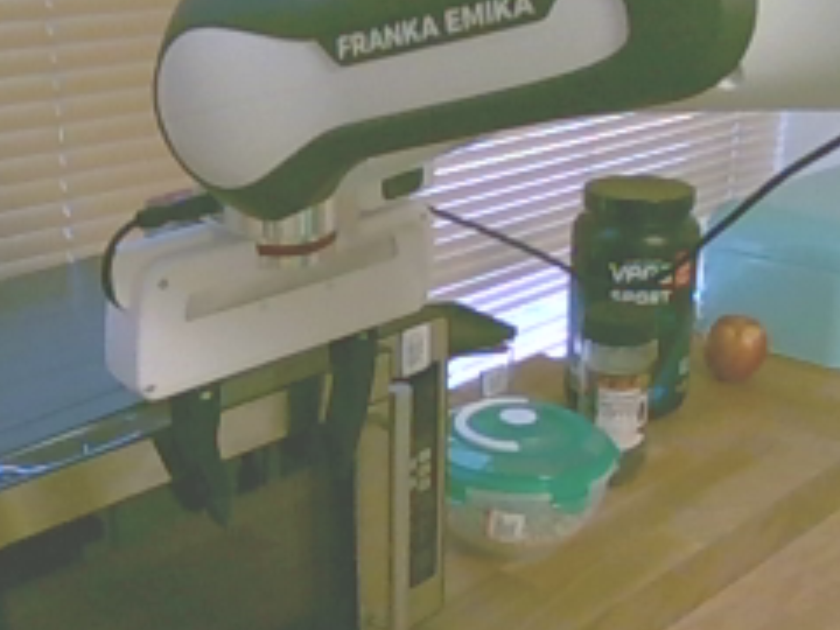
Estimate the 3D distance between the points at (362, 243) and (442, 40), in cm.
27.9
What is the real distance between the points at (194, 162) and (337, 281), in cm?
20.3
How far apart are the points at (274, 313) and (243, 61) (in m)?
0.220
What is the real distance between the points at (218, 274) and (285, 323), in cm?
5.7
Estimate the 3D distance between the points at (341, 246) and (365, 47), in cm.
25.3
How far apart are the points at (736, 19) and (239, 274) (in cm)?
33.3
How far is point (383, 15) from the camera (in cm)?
49.1
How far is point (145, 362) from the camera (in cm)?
69.6
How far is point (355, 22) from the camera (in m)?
0.498
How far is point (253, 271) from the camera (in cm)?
71.8
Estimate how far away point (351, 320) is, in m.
0.774
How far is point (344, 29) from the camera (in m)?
0.502
